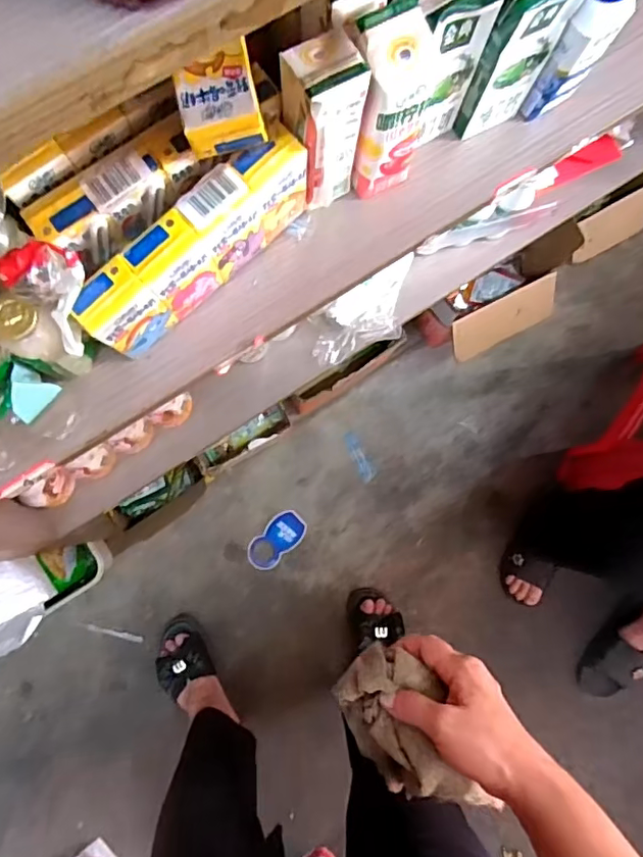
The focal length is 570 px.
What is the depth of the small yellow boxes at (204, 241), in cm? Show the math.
Edges: (90, 336), (306, 149)
Physical size ≈ 20.9 cm
Apparent size = √((306 - 90)² + (336 - 149)²) = 286 px
Distance = focal length · physical size / apparent size = 570 · 20.9 / 286 = 41.7 cm
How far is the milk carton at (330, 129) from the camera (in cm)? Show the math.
Edges: (320, 34), (329, 206)
Physical size ≈ 12.1 cm
Apparent size = √((329 - 320)² + (206 - 34)²) = 172 px
Distance = focal length · physical size / apparent size = 570 · 12.1 / 172 = 40.1 cm
